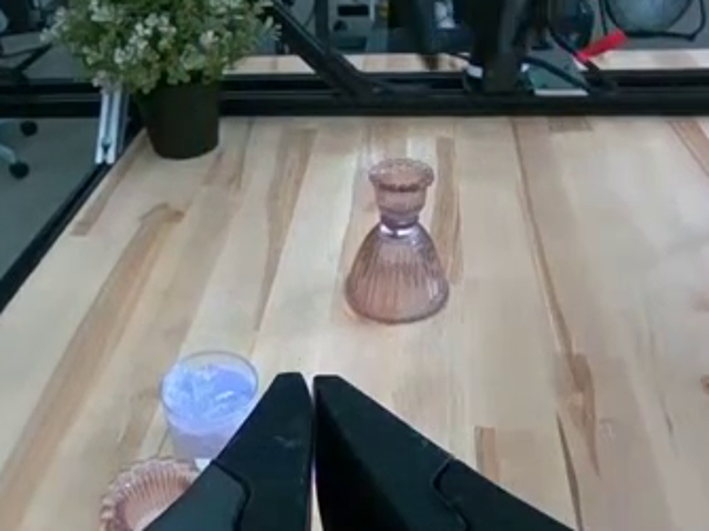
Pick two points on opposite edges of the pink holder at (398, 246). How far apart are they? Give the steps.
True size: about 10.3 cm
Edge pixels: (395, 157), (395, 322)
Apparent size = 322 - 157 = 165 px
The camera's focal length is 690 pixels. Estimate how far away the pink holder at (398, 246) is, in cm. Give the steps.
Depth = focal length * true size / apparent size = 690 * 10.3 / 165 = 43.1 cm
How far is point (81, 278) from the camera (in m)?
0.516
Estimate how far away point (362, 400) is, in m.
0.095
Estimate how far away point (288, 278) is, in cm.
49.6
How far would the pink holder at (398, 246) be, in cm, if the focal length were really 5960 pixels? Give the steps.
Depth = focal length * true size / apparent size = 5960 * 10.3 / 165 = 372.0 cm
